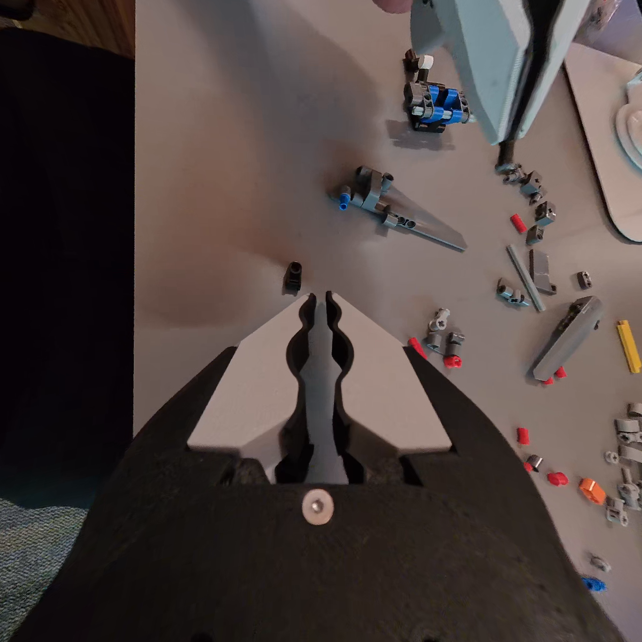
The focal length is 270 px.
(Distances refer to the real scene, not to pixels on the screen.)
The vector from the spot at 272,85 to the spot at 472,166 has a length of 0.162 m.
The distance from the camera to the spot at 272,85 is 0.178 m.
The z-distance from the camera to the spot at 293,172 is 0.171 m.
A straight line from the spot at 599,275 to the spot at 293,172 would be 0.273 m long.
